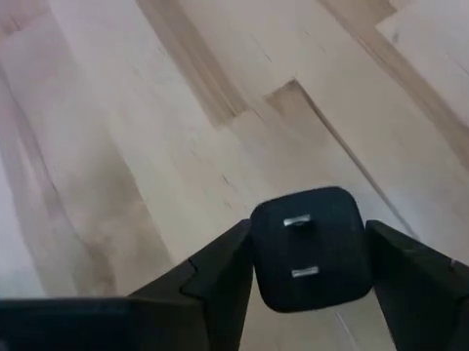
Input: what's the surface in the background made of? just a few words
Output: light wood planks
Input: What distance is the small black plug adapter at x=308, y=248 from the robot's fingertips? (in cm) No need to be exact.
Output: That's about 2 centimetres.
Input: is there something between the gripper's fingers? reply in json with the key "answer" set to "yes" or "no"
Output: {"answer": "yes"}
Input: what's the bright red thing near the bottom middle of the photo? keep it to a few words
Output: it's black, not red; looks like a plug adapter
